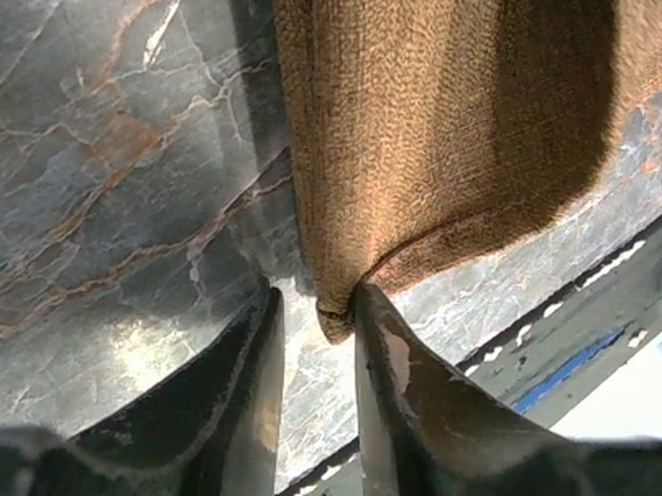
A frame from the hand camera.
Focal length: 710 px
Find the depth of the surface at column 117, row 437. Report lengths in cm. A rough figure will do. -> 7
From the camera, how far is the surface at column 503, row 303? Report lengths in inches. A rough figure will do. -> 9
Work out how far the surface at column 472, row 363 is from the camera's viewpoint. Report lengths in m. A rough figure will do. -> 0.25
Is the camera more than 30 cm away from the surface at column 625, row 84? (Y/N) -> N
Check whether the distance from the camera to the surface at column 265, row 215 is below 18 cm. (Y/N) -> Y
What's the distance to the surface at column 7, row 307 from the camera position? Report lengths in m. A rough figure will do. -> 0.11
